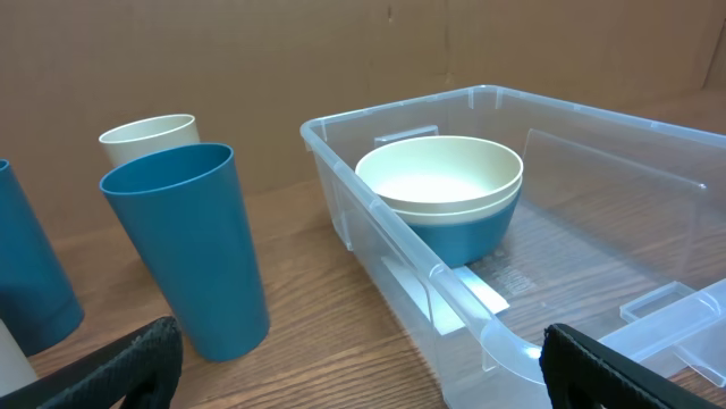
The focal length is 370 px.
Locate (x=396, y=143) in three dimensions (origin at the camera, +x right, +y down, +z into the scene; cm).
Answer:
(3.8, -7.4, 44.2)

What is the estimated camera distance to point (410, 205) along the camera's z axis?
1.052 ft

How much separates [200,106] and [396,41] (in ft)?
1.025

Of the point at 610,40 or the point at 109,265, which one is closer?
the point at 109,265

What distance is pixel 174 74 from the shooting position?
1.622ft

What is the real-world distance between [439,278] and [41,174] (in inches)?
22.48

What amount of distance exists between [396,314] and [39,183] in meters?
0.513

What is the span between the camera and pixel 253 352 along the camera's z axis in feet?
1.044

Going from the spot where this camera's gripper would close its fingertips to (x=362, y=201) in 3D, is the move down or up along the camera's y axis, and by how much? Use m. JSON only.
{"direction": "up", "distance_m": 0.037}

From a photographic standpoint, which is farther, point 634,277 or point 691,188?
point 634,277

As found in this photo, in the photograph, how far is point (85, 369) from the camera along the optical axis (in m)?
0.066

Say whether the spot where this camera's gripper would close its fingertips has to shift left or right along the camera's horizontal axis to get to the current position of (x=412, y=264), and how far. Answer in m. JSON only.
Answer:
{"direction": "right", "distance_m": 0.026}

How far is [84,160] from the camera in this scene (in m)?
0.502

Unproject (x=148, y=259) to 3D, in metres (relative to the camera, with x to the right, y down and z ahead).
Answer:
(-0.154, 0.038, 0.260)

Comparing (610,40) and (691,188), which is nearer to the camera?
(691,188)

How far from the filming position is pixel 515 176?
0.372 m

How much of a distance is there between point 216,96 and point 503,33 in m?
0.487

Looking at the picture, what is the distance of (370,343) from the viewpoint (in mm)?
314

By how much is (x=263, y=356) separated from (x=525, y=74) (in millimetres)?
655

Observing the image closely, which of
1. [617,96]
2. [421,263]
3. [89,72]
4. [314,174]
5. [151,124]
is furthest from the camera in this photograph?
[617,96]

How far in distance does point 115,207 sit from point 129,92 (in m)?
0.326

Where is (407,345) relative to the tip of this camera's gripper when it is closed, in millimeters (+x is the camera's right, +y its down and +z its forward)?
(37, 83, 212)

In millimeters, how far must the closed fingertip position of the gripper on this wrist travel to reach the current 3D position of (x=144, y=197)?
192

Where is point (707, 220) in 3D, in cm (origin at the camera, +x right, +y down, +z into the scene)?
(27.9, 1.2, 29.7)

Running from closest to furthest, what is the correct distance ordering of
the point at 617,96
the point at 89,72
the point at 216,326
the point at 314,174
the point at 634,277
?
1. the point at 216,326
2. the point at 634,277
3. the point at 89,72
4. the point at 314,174
5. the point at 617,96

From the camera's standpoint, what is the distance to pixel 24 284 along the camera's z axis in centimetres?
32.1

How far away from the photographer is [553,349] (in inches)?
3.55
